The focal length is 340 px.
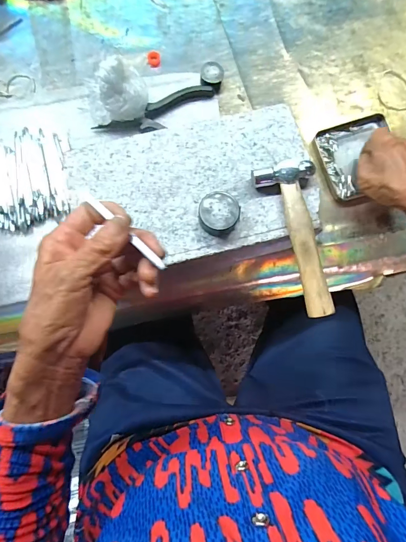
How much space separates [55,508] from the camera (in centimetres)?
26.7

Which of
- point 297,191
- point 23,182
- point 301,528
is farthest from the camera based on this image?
point 23,182

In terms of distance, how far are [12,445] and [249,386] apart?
11.89 inches

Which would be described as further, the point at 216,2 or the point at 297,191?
the point at 216,2

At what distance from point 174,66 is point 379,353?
2.842 ft

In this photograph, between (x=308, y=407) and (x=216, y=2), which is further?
(x=216, y=2)

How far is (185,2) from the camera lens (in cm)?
47.4

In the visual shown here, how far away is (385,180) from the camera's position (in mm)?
352

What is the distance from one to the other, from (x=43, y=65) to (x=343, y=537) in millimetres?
587

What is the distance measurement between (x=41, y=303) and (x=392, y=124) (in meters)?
0.470

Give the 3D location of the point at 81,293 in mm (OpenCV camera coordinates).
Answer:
(-77, 14, 214)

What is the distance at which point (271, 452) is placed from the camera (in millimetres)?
307

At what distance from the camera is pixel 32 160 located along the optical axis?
1.328ft

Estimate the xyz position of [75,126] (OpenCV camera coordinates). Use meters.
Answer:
(-0.164, -0.185, 0.432)

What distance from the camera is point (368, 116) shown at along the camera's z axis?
0.439 m

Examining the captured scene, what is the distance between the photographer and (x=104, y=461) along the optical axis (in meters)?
0.393

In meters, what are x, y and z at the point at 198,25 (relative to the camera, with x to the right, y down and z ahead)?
(-0.006, -0.341, 0.467)

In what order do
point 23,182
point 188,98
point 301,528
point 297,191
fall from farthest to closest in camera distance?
point 188,98
point 23,182
point 297,191
point 301,528

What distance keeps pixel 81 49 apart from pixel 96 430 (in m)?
0.500

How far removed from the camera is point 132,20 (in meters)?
0.467

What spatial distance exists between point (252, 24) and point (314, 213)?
1.054ft

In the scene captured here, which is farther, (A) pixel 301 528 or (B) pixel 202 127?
(B) pixel 202 127

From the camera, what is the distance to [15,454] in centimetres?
22.8
